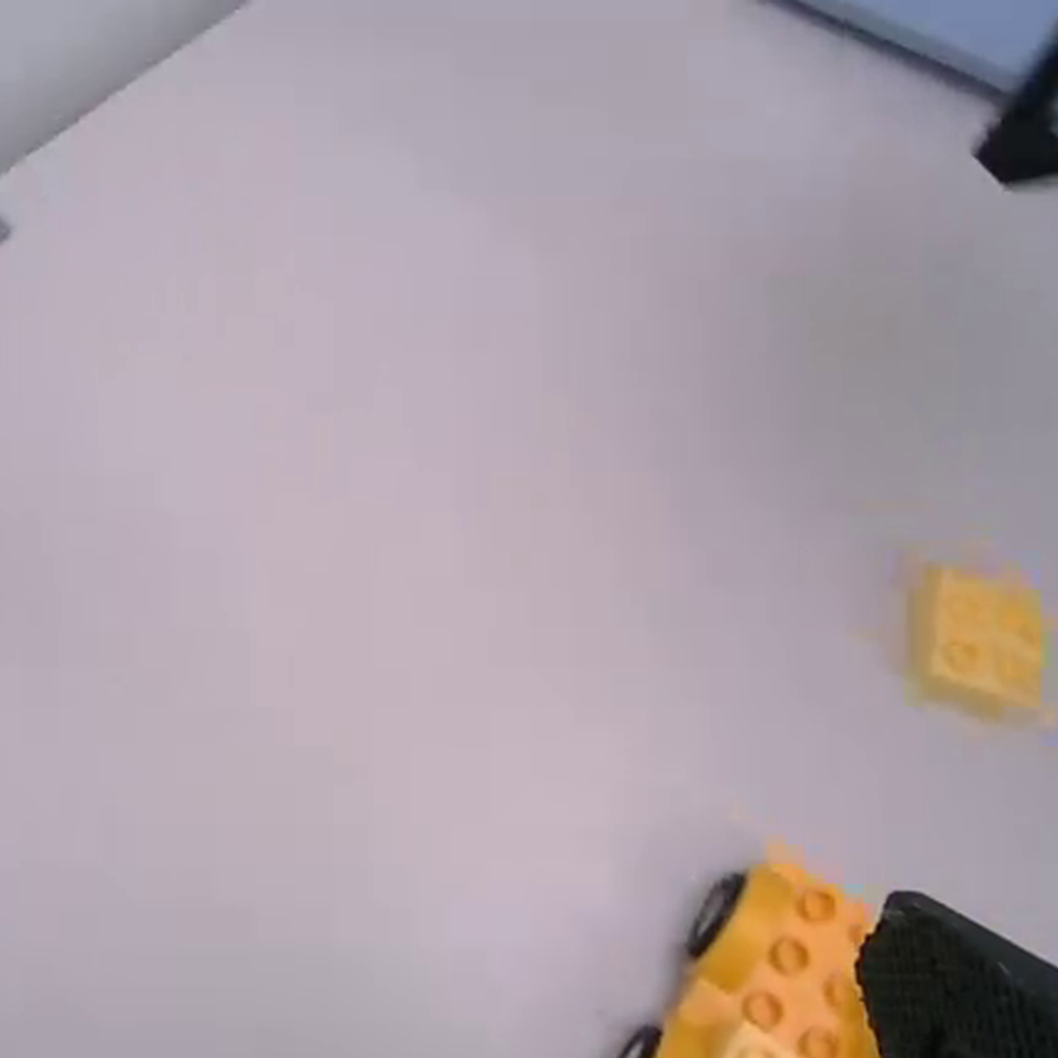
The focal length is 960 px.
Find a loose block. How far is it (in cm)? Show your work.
Position in the image: (985, 639)
Edge pixels: (976, 573), (976, 715)
Apparent size = 715 - 573 = 142 px
True size: about 4.5 cm
Distance = focal length * true size / apparent size = 960 * 4.5 / 142 = 30.4 cm
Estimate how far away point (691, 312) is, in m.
0.370
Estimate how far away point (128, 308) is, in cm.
38.2
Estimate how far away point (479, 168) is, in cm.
40.8
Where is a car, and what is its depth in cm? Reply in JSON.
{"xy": [767, 1007], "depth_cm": 24.7}
